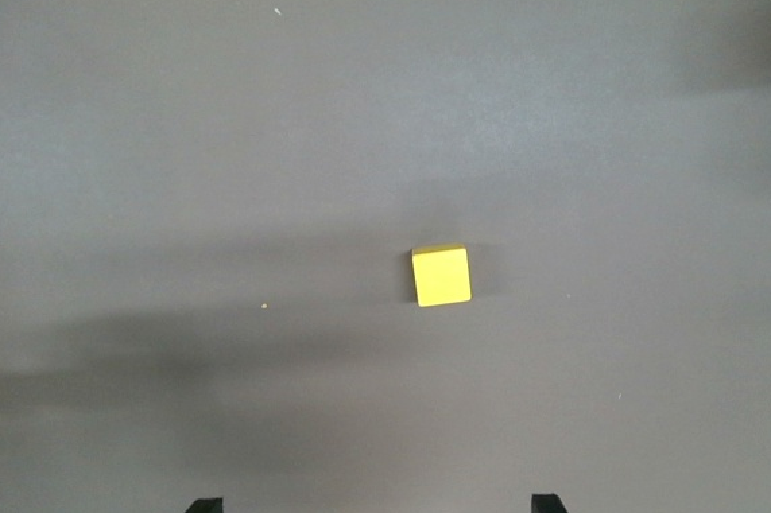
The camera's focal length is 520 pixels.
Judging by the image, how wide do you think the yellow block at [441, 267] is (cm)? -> 4.9 cm
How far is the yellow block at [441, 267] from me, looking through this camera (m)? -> 0.482 m
